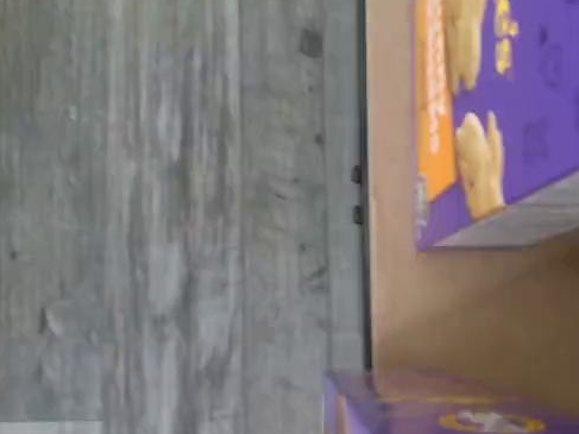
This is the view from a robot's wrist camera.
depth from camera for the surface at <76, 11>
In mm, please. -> Around 415mm.
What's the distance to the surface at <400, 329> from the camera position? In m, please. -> 0.325m or so.
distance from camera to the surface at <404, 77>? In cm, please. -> Somewhere near 34.3cm.
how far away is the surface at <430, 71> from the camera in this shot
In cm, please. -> Roughly 28.5cm.
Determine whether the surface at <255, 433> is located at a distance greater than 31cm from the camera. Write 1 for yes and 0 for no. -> 1
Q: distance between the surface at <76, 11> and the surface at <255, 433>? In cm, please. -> They're about 25.5cm apart.
